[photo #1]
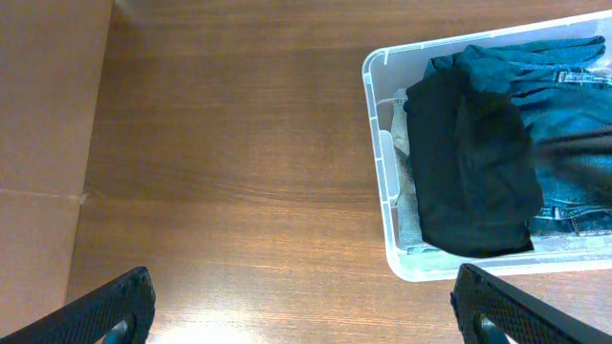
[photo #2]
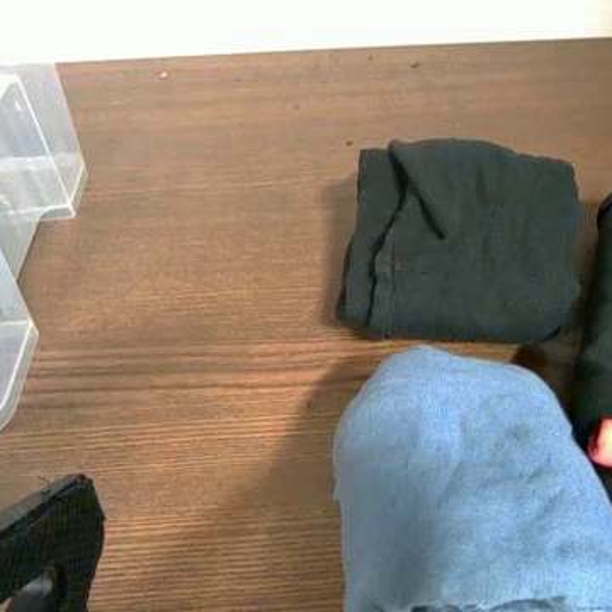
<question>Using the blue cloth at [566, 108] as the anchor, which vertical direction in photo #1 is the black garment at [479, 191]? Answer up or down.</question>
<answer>Down</answer>
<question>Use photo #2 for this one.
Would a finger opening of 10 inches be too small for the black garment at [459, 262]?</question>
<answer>No</answer>
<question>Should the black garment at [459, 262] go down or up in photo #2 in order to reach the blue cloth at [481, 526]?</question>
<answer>Down</answer>
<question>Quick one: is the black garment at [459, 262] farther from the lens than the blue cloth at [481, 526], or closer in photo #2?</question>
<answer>Farther</answer>
